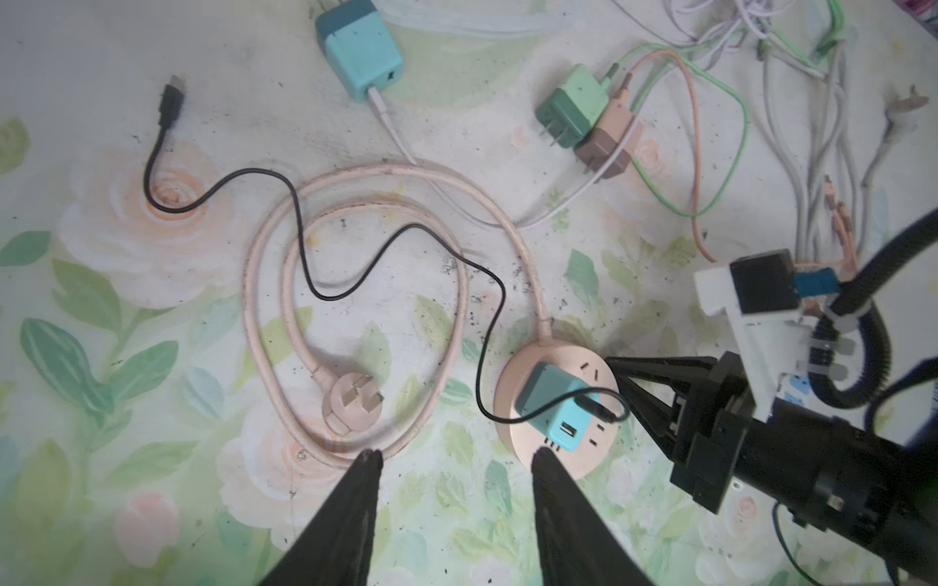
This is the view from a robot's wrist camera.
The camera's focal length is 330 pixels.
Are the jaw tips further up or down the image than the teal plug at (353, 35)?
down
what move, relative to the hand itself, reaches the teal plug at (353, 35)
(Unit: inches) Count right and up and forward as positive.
[-2.5, +4.9, +7.7]
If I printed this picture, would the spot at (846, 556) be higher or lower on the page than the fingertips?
lower
